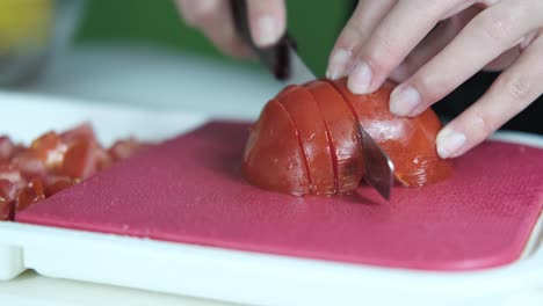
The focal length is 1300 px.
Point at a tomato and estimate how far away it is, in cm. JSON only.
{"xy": [337, 139], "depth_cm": 49.0}
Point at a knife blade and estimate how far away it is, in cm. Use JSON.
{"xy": [376, 165], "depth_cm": 48.3}
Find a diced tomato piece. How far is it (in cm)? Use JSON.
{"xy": [79, 160], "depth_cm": 54.6}
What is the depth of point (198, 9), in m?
0.669
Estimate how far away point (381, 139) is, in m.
0.495
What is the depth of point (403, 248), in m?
0.426
